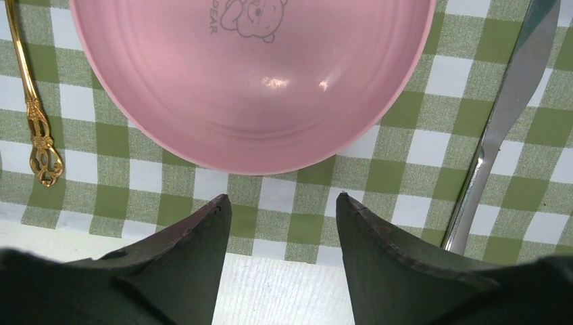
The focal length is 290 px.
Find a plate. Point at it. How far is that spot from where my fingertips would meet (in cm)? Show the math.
Where the fingertips would meet: pixel (284, 200), depth ≈ 14.9 cm
Plate: pixel (253, 82), depth ≈ 19.0 cm
Forward = object depth - fingertip depth = 19.0 - 14.9 = 4.1 cm
Right of the fingertips ≈ -2.1 cm
Down from the fingertips ≈ -7.1 cm
Straight-line distance = sqrt(forward^2 + right^2 + down^2) = sqrt(4.1^2 + (-2.1)^2 + (-7.1)^2) = 8.5 cm
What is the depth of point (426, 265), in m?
0.06
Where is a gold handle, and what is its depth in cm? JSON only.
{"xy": [46, 164], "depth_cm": 21.7}
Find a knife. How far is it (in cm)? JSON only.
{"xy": [532, 50], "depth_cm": 17.9}
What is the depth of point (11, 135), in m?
0.21
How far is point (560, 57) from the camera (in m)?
0.18
